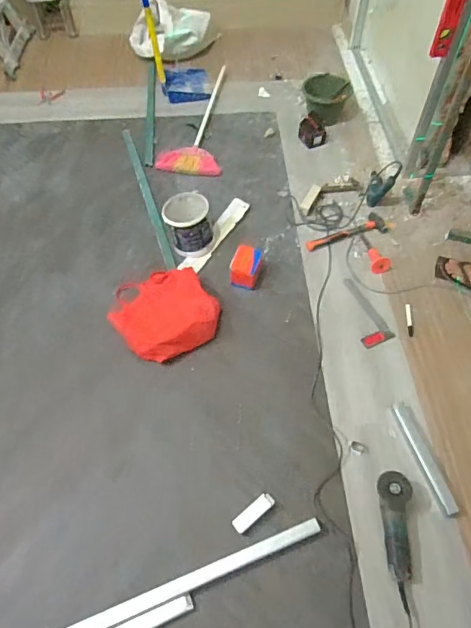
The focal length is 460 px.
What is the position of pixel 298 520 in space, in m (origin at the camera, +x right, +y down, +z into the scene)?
(0.177, 0.581, 1.285)

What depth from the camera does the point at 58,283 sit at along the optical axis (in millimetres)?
1740

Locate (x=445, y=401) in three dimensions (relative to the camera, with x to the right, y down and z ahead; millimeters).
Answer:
(683, 285, 1485)

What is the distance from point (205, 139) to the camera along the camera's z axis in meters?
2.22

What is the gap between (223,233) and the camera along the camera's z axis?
6.039ft

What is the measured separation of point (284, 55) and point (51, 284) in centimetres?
187.9

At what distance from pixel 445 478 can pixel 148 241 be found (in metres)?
1.36

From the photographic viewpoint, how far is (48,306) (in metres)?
1.69

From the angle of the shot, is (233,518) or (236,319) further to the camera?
(236,319)

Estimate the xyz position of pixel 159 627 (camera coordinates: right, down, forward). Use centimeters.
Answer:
(-19.4, 79.7, 116.5)

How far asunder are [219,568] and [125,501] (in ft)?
1.09

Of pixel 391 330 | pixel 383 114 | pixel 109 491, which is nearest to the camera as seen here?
pixel 109 491

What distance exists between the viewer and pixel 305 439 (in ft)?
4.70

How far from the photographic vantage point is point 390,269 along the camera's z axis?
1721mm

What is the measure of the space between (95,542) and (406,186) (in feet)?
5.98

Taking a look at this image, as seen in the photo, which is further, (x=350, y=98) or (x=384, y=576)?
(x=350, y=98)

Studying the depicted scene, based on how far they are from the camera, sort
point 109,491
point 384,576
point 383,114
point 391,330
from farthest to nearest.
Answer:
point 383,114 > point 391,330 > point 109,491 > point 384,576

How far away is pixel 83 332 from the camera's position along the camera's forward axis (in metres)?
1.62

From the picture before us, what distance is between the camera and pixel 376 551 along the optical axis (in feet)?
4.05

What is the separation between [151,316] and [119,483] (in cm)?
55.7

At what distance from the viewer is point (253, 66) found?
2.55m

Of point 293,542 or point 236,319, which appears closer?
point 293,542

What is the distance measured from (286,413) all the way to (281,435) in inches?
2.96
